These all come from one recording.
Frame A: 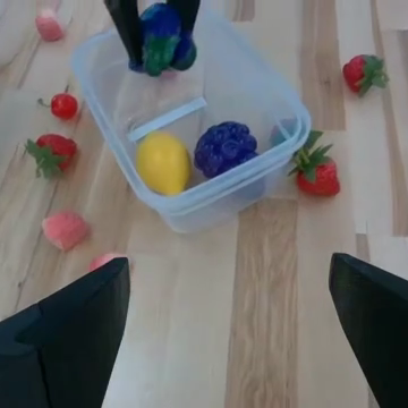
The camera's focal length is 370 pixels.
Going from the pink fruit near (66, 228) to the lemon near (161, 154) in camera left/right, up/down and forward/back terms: 7.5 centimeters to the right, 5.7 centimeters up and 0.1 centimeters back.
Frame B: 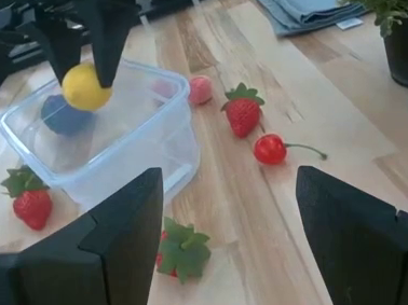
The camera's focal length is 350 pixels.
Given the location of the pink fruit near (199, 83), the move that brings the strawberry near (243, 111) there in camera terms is 3.8 centimeters to the left, 3.2 centimeters up and 6.8 centimeters forward.
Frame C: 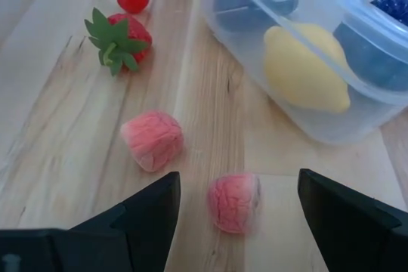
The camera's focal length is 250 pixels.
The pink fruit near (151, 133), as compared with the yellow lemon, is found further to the left in the image.
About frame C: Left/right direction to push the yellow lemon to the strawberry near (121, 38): left.
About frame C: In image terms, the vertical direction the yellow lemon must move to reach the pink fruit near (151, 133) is down.
